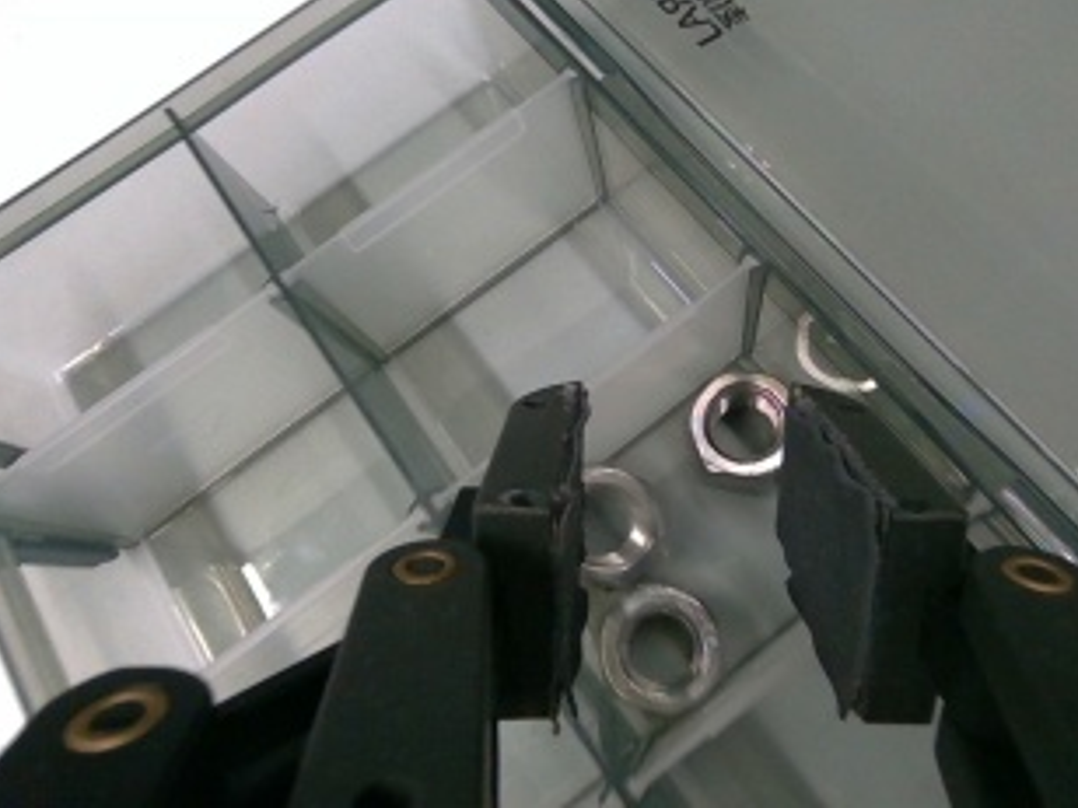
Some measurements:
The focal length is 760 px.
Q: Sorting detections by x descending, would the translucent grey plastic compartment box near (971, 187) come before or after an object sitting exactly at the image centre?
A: Before.
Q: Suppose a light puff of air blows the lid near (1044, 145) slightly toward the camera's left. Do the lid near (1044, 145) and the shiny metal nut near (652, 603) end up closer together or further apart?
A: Closer together.
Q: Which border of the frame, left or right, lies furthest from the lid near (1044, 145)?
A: Left.
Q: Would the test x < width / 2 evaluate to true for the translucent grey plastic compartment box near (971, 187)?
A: No.
